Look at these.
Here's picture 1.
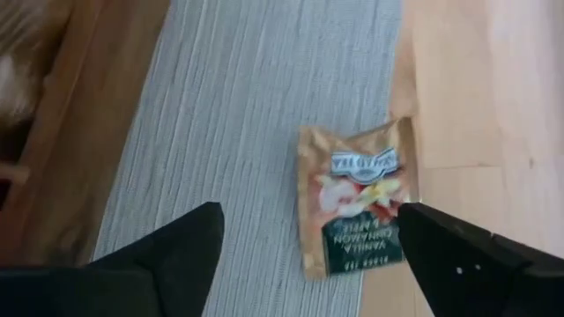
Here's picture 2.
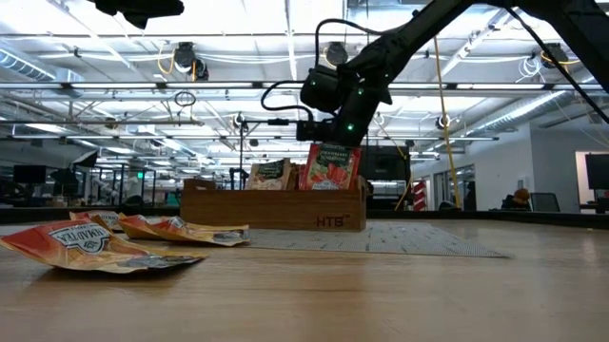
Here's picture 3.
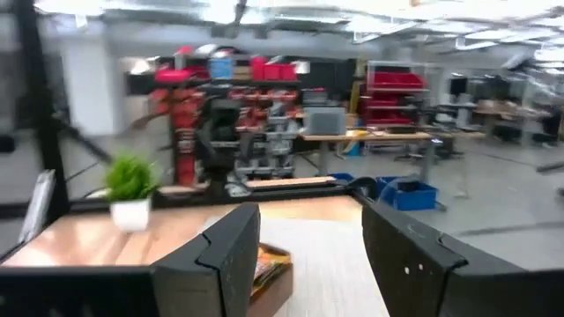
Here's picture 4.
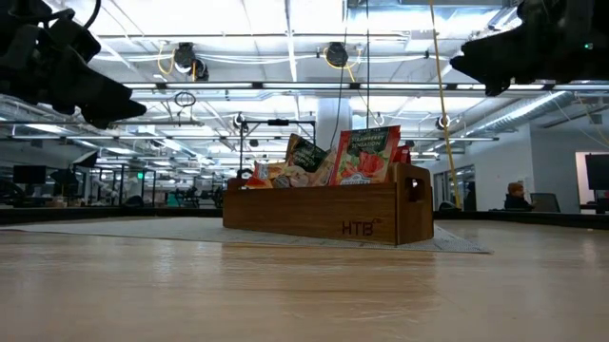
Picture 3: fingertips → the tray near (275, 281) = 28 centimetres.
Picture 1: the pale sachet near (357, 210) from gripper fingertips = 4 centimetres.
